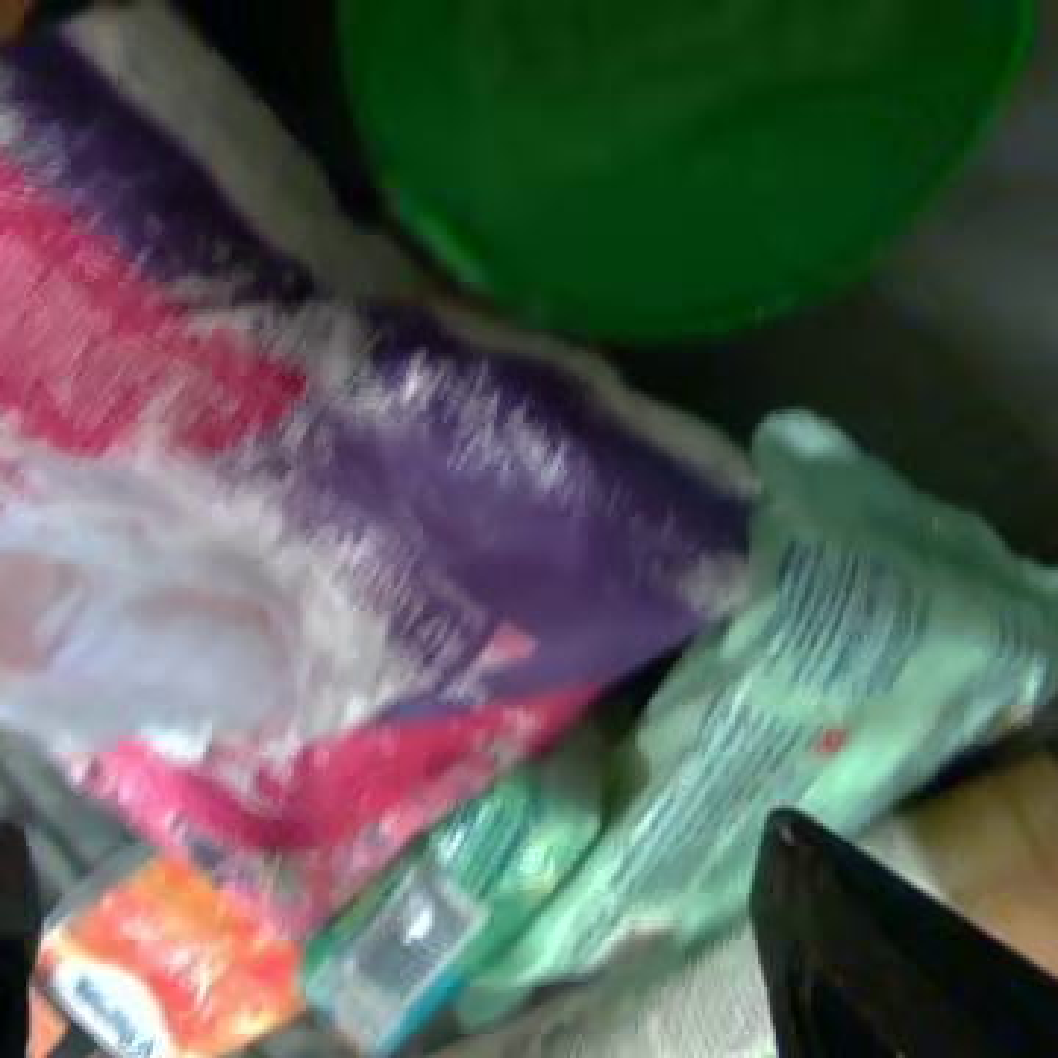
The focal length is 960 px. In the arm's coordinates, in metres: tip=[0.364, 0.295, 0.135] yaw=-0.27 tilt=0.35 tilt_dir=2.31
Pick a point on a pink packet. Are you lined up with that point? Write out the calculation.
Pink packet: pixel (254, 504)
Spot straight below the gripper: (488, 694)
Gap right in the image ≈ -0.031 m
Gap up in the image ≈ 0.027 m
Image right, in the arm's axes = (cos(yaw), sin(yaw)) = (cos(-0.27), sin(-0.27)) = (0.964, -0.267)
Image up, in the arm's axes = (-sin(yaw), cos(yaw)) = (0.267, 0.964)
Move = gap right × image right + gap up × image up = -0.031 × (0.964, -0.267) + 0.027 × (0.267, 0.964) = (-0.023, 0.034) m
Goal = tip + move = (0.364, 0.295) + (-0.023, 0.034) = (0.341, 0.329) m
Distance to move = √((-0.023)² + 0.034²) = 0.041 m
Lined up (within 0.02 m)? 0.041 ≥ 0.02, so no
